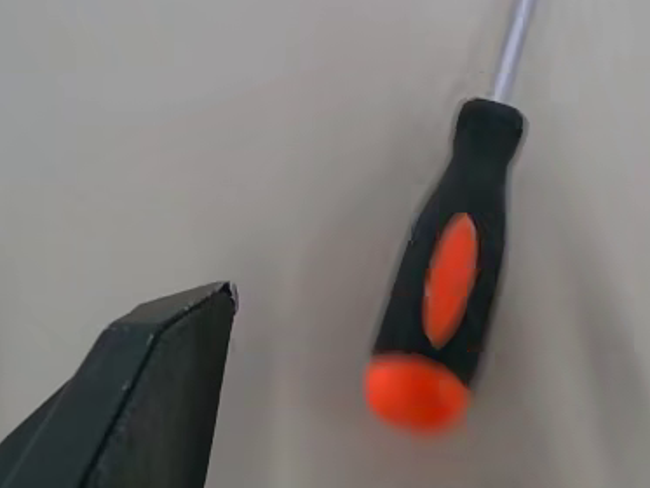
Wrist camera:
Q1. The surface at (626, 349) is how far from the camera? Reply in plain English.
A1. Maybe 6.2 inches.

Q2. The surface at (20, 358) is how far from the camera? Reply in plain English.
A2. Maybe 6.5 inches.

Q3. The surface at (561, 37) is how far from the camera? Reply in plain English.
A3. Maybe 8.0 inches.

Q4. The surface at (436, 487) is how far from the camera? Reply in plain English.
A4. Maybe 5.6 inches.

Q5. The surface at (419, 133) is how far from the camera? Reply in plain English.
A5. Maybe 7.5 inches.

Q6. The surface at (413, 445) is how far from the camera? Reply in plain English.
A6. Maybe 5.9 inches.

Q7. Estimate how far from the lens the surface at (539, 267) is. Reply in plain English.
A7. It's 6.6 inches away.

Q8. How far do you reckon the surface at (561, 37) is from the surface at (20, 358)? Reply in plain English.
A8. They're about 6.8 inches apart.

